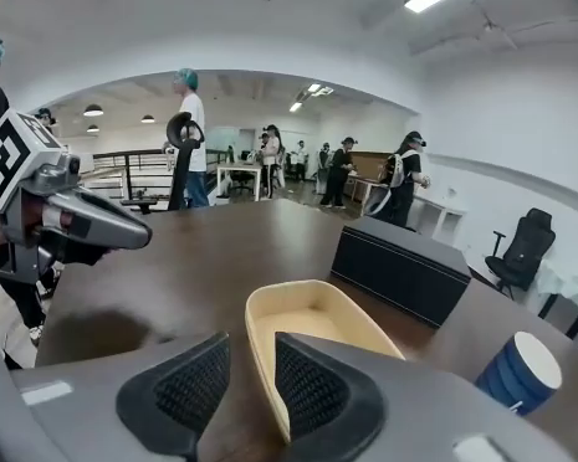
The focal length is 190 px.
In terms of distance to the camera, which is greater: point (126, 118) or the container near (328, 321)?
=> Point (126, 118) is further.
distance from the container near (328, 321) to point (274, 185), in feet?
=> About 13.6 ft apart.
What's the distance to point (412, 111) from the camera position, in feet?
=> Approximately 10.5 ft.
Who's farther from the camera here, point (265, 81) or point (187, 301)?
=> I'd go with point (265, 81).
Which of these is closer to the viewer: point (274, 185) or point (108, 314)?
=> That would be point (108, 314).
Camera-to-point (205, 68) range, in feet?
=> 6.7 ft or so.
